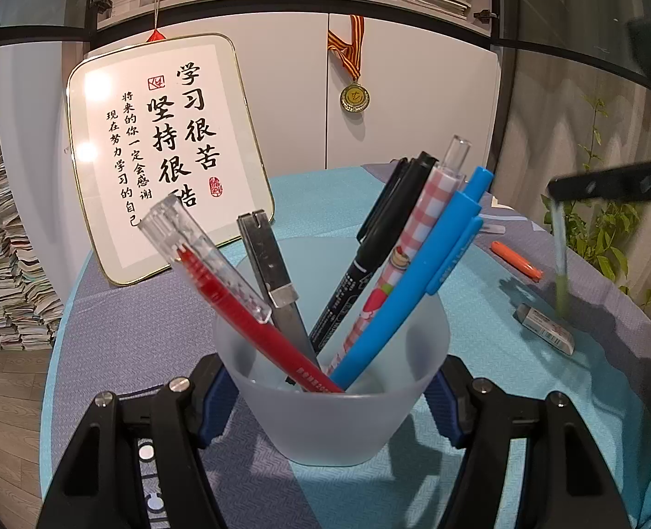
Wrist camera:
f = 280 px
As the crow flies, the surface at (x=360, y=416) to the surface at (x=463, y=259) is 23.4 centimetres.
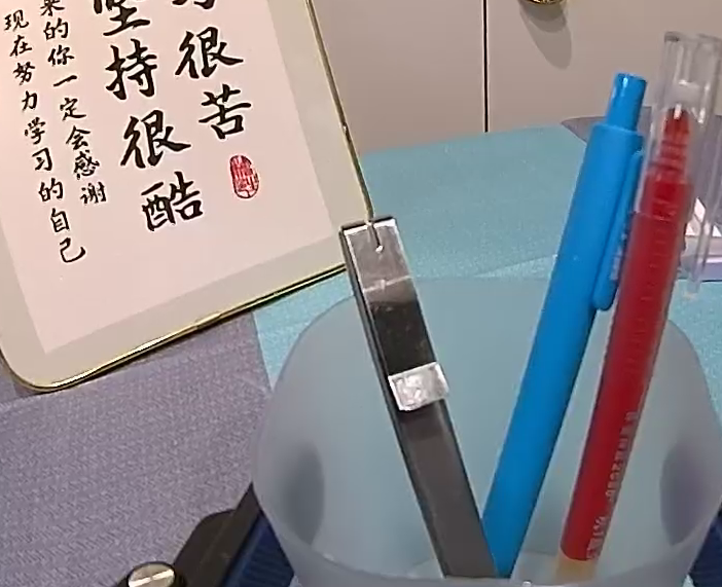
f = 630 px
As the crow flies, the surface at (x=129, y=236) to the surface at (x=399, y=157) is 22.1 centimetres.
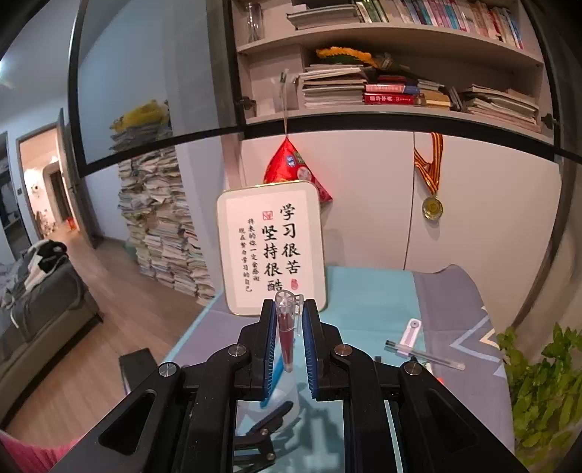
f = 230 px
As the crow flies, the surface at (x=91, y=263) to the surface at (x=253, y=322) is 266.7 centimetres.
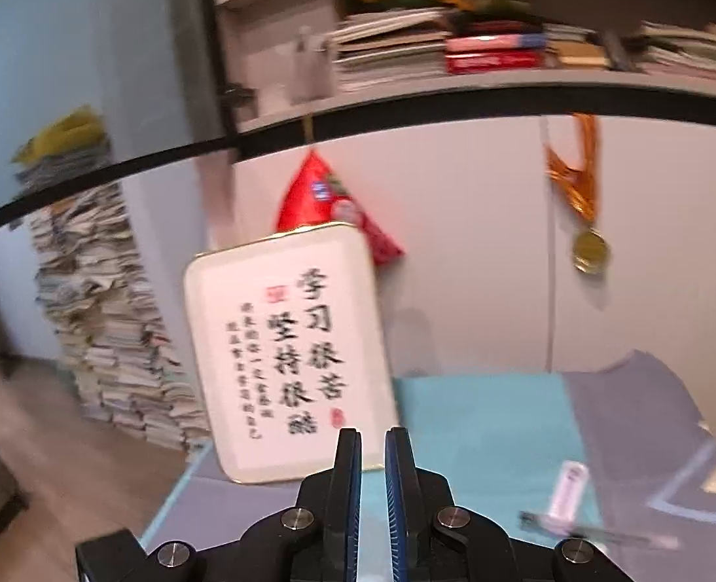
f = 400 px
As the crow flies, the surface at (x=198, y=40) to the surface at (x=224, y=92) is 11.9 centimetres.
